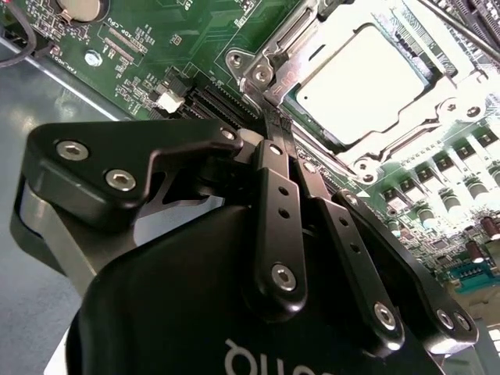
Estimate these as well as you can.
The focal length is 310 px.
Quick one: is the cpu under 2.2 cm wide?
No
